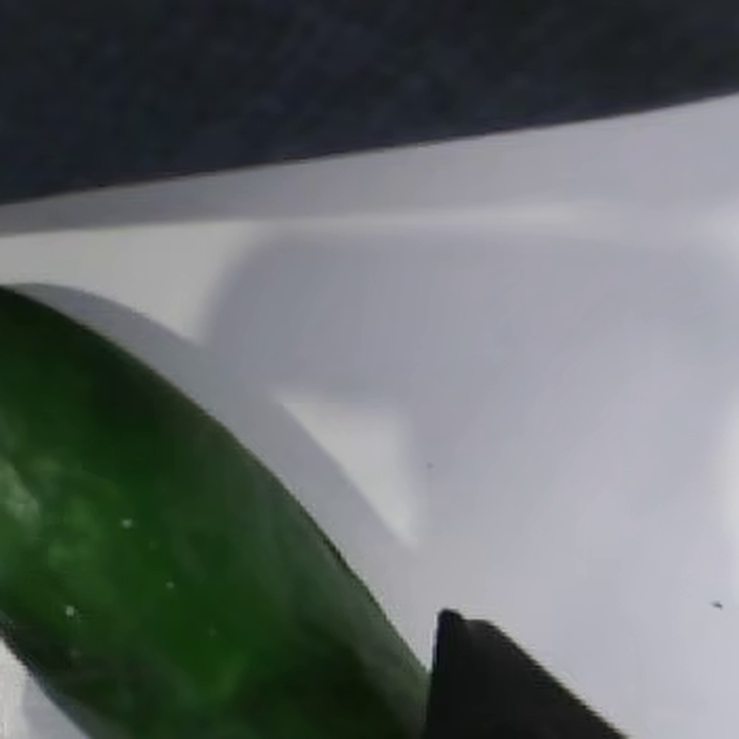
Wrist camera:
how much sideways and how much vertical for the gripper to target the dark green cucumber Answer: left: 0.6 cm, up: 1.6 cm
